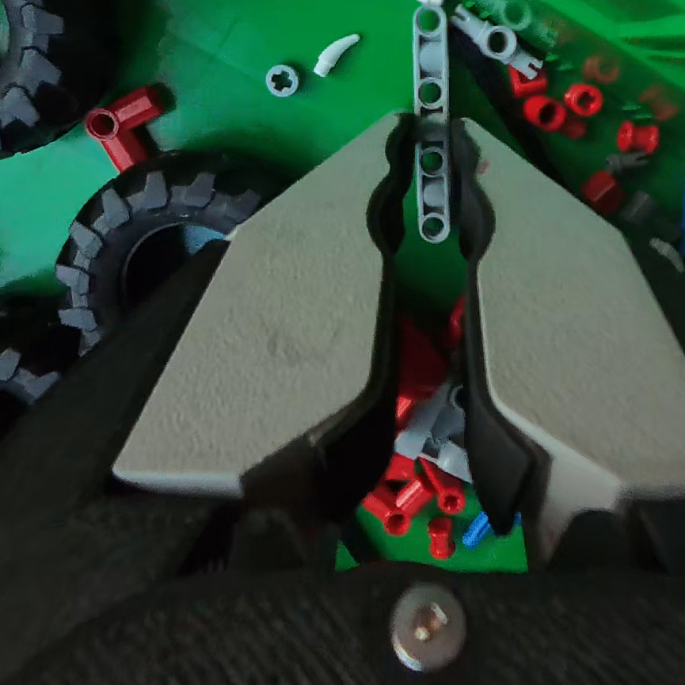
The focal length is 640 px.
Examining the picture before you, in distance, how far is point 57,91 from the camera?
5.14 inches

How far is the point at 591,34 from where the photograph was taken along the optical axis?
9.6 cm

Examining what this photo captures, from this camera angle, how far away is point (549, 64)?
0.138 metres

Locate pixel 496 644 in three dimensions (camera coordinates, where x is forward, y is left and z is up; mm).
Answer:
(55, -12, -22)

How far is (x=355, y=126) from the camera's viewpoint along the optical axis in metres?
0.150

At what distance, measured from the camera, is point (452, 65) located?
139 mm

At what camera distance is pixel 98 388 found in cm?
8.2

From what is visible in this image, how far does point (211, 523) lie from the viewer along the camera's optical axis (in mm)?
70

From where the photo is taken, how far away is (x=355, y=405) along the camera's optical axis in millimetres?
75

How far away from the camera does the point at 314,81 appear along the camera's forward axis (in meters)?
0.146

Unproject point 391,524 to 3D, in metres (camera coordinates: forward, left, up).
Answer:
(0.191, -0.015, -0.046)
